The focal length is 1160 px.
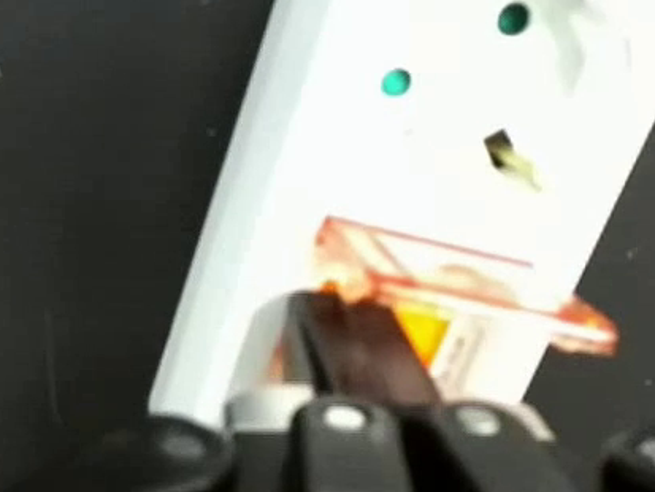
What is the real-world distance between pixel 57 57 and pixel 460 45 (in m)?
0.065

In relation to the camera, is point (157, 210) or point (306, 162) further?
point (157, 210)

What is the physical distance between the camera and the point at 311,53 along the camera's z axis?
0.562 ft

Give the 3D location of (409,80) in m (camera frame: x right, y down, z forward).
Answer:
(0.012, -0.025, 0.179)

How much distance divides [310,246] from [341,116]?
2.0 cm

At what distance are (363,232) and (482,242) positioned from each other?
19mm

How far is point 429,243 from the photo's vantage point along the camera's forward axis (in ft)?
0.598

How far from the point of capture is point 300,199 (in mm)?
176

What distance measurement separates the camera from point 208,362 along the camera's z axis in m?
0.184

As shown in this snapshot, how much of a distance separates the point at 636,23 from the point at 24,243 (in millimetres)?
106

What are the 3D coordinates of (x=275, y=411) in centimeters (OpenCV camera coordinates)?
(-0.7, 2.1, 14.8)

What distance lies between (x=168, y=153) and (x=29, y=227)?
0.093 feet

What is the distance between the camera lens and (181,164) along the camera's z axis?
0.202m

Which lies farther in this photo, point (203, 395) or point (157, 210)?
point (157, 210)

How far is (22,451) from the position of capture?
0.221 metres

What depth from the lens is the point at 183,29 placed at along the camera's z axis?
0.192m

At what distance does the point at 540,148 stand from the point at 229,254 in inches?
1.97

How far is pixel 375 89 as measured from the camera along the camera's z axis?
0.176m

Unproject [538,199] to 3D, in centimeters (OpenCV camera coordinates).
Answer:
(3.1, -0.7, 18.5)

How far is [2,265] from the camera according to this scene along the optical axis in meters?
0.204
